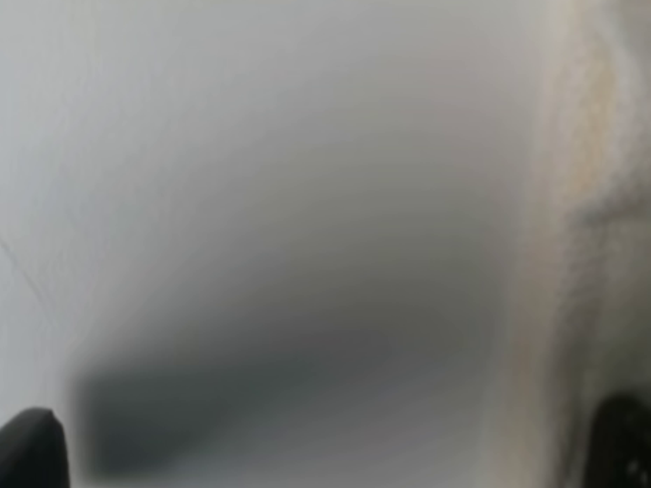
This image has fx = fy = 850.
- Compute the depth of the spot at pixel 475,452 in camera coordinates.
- 0.121 m
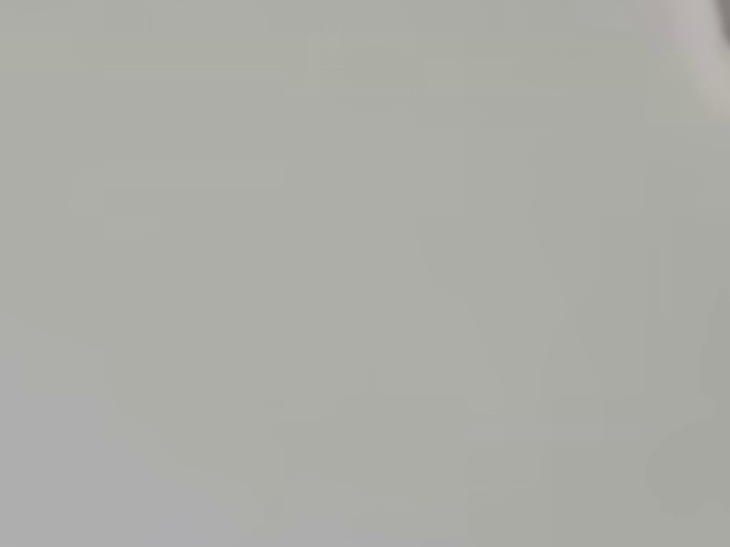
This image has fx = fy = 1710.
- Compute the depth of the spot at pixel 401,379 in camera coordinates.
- 0.456 m
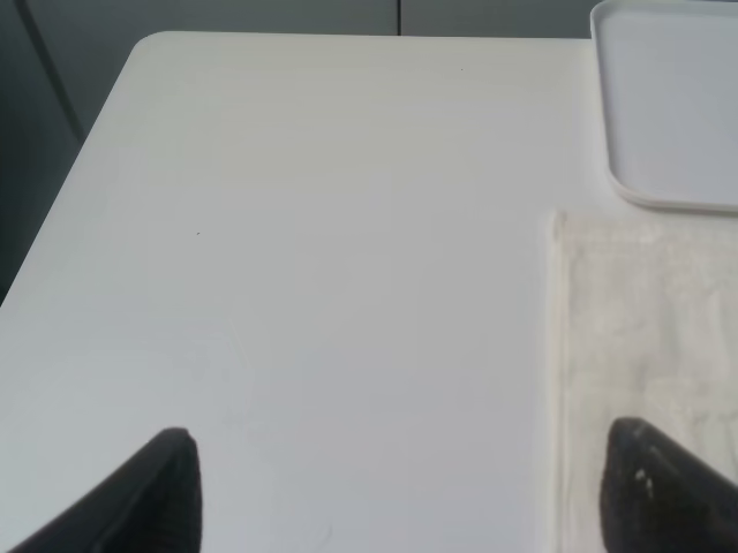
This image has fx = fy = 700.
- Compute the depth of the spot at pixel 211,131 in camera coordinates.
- 0.558 m
